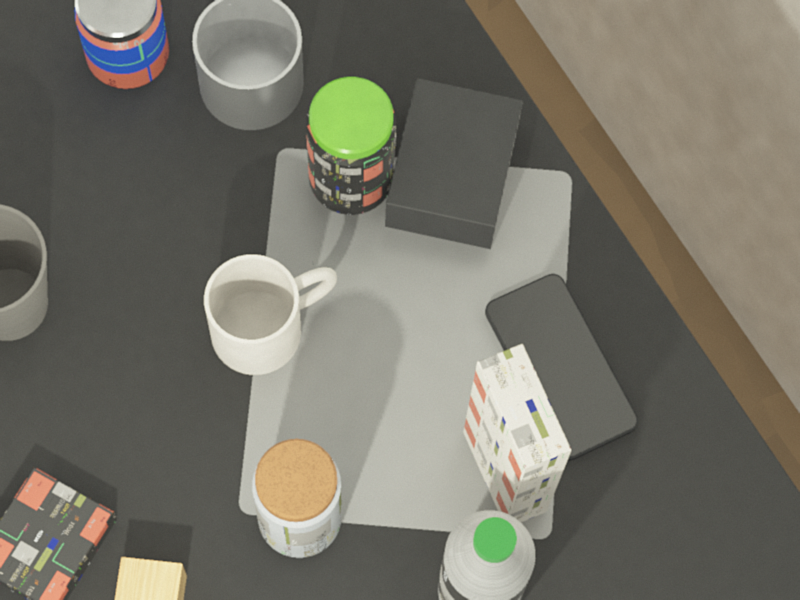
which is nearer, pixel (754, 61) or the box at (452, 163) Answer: The box at (452, 163)
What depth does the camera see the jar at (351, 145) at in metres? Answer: 1.57 m
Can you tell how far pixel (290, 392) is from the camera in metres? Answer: 1.64 m
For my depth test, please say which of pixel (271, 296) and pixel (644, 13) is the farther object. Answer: Pixel (644, 13)
